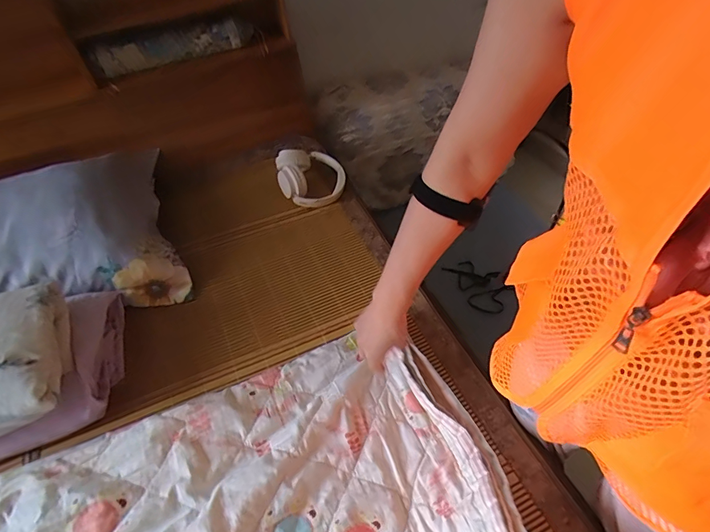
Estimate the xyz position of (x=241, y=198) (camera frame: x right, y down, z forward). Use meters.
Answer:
(-0.306, -0.183, 1.117)

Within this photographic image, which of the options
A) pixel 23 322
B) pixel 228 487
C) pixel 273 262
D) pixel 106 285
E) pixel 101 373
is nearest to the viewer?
pixel 228 487

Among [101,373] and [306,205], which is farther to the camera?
[306,205]

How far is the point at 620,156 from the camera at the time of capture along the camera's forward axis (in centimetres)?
24.6

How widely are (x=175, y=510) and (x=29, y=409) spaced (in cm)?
25.0

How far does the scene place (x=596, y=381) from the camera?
13.69 inches

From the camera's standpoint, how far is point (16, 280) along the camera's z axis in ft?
2.54

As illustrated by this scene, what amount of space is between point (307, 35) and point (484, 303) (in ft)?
3.06

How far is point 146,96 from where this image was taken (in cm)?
98.4

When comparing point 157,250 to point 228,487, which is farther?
point 157,250

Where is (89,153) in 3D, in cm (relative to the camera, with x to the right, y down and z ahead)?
(-67.2, -28.5, 104.4)

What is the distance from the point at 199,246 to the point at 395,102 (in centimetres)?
77.5

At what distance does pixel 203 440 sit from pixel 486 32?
650 millimetres

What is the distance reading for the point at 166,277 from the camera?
0.84m

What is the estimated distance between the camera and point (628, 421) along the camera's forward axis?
1.050 feet

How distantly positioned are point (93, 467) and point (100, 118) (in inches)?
30.31

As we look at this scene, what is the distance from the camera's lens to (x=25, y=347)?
2.015 feet

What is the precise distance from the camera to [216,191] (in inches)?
43.71

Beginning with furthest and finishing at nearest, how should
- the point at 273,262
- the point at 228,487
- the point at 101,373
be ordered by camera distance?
the point at 273,262, the point at 101,373, the point at 228,487

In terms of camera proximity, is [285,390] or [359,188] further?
[359,188]

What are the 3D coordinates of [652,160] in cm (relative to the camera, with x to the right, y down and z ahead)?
(16.0, -5.7, 22.1)

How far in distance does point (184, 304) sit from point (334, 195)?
0.43m

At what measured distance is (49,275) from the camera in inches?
30.83
